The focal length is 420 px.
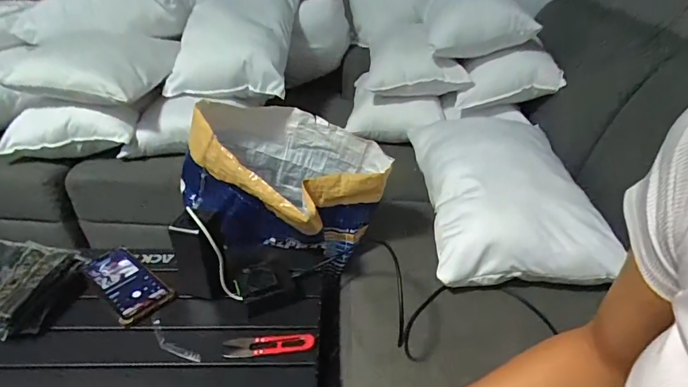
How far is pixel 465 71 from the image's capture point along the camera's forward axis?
3.421 feet

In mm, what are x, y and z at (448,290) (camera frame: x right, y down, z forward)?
(172, 159, 696)

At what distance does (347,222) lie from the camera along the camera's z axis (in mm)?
737

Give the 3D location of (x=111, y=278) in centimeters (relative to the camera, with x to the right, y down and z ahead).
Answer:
(-36.1, 13.3, 65.7)

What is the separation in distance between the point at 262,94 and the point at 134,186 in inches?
15.80

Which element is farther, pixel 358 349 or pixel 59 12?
pixel 59 12

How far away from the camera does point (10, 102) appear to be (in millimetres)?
1068

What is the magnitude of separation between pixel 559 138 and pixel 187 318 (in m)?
0.834

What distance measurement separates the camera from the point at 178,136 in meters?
1.084

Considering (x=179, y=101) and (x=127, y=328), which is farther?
(x=179, y=101)

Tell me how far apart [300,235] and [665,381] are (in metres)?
0.517

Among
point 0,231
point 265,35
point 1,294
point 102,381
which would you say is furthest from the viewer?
point 0,231

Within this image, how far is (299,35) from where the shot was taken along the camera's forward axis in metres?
1.259

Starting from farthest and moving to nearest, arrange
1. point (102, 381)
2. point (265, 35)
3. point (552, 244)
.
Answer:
point (265, 35) → point (552, 244) → point (102, 381)

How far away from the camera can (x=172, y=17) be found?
1134mm

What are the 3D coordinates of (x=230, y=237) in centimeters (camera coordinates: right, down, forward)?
(-19.9, 7.7, 74.3)

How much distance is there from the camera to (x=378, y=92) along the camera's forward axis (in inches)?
42.38

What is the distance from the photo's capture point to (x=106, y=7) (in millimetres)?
1101

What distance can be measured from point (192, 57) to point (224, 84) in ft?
0.392

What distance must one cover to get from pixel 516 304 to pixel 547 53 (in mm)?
651

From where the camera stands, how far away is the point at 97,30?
1.150m

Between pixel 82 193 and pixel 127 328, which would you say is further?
pixel 82 193

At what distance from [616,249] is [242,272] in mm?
599
